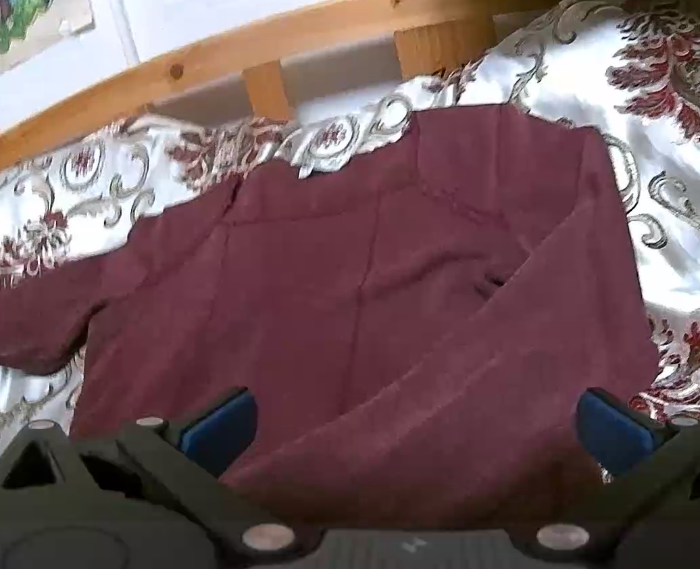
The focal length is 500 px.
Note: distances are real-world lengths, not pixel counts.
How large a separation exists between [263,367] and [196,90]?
0.44 metres

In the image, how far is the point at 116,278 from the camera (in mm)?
465

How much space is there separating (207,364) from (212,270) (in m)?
0.10

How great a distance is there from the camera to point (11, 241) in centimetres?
49.4

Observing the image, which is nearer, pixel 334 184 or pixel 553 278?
pixel 553 278

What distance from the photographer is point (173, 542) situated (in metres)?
0.05

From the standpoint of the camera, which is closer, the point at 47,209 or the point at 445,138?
the point at 445,138

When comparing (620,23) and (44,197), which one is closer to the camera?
(620,23)

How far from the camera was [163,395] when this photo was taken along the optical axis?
13.28 inches

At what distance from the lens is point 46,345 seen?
41.3 cm

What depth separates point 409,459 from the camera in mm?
229

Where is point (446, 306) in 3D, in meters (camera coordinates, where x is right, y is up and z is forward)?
(0.061, -0.014, 0.315)

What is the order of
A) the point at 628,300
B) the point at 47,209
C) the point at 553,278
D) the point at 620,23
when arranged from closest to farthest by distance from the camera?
the point at 628,300, the point at 553,278, the point at 620,23, the point at 47,209

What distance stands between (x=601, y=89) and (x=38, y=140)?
0.74 meters

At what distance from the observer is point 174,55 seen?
0.57 metres

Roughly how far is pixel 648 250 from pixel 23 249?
60.8 cm

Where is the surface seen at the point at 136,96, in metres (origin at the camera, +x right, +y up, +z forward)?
(-0.296, 0.249, 0.604)

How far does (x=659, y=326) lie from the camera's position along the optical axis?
232 mm

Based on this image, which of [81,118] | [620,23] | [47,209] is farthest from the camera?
[81,118]

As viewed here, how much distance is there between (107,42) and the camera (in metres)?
0.62

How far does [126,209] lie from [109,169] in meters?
0.07

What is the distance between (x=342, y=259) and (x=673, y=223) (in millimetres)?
235

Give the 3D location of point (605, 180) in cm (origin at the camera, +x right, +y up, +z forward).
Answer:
(15.9, 6.5, 28.2)
